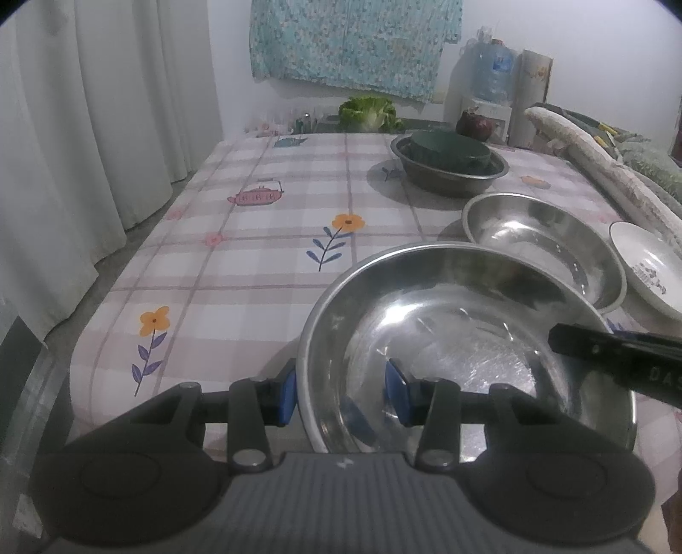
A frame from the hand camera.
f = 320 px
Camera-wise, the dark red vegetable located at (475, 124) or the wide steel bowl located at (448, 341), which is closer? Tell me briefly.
That's the wide steel bowl.
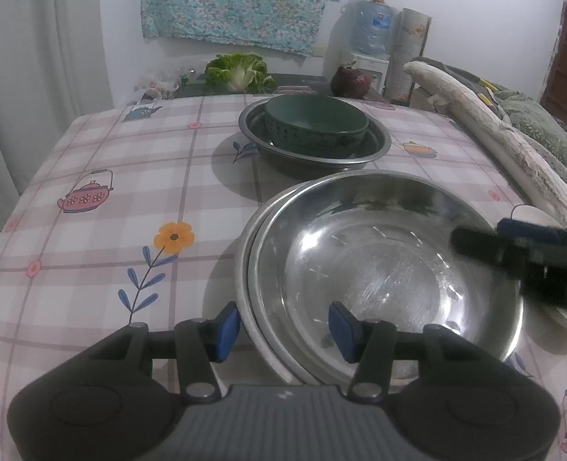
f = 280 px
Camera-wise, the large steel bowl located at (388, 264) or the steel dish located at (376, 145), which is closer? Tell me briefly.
That's the large steel bowl.
